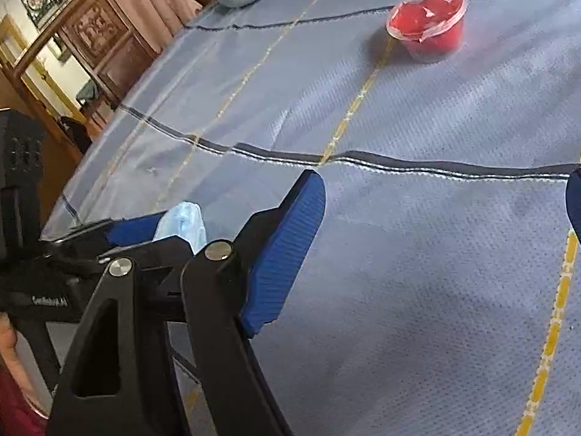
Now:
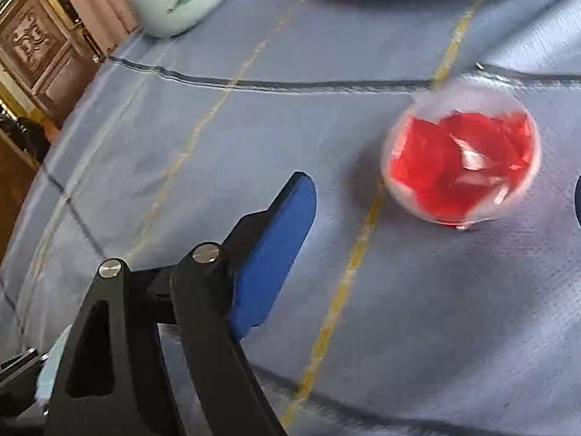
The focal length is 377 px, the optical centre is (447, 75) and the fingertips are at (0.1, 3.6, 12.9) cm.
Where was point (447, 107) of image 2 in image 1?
out of view
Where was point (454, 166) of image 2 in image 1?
[421, 17]
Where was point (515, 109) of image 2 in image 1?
out of view
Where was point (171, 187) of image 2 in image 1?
[246, 83]
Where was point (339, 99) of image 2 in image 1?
[365, 17]
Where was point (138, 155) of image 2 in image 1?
[217, 75]
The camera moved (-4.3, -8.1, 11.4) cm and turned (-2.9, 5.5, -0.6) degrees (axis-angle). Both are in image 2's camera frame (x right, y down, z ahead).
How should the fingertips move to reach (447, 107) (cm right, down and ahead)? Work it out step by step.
Match in image 1: out of view, so can't triangulate
Depth by eye ≈ 14.6 cm
Right of the camera = (x − centre x) × depth / focal length = (447 − 447) × 14.6 / 377 = 0.0 cm
Down from the camera = (y − centre y) × depth / focal length = (107 − 75) × 14.6 / 377 = 1.2 cm
Offset = (right, down, depth) − fingertips = (0.0, 1.2, 14.6) − (0.1, 3.6, 12.9) = (-0.1, -2.4, 1.7) cm
Between the fingers? no
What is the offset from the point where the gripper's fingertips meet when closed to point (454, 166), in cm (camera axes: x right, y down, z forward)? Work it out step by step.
Match in image 1: (421, 17)
Lens distortion: small
Without the rotation = (421, 17) rotated by (2.9, -5.5, 0.6) degrees = (385, -4)
Shift in y = -4 − 166 = -170 px
Pixels from centre = -4 − 75 = -79 px
Depth = (focal length × move down − pixels from centre × move ahead) / shift = (377 × (-8.1) − (-79) × 11.4) / (-170) = (-3053.7 − (-900.6)) / (-170) = -2153.1 / (-170) = 12.7 cm
Right of the camera = (x − centre x) × depth / focal length = (454 − 447) × 12.7 / 377 = 0.2 cm
Down from the camera = (y − centre y) × depth / focal length = (166 − 75) × 12.7 / 377 = 3.1 cm
Offset = (right, down, depth) − fingertips = (0.2, 3.1, 12.7) − (0.1, 3.6, 12.9) = (0.1, -0.5, -0.2) cm
Between the fingers? yes
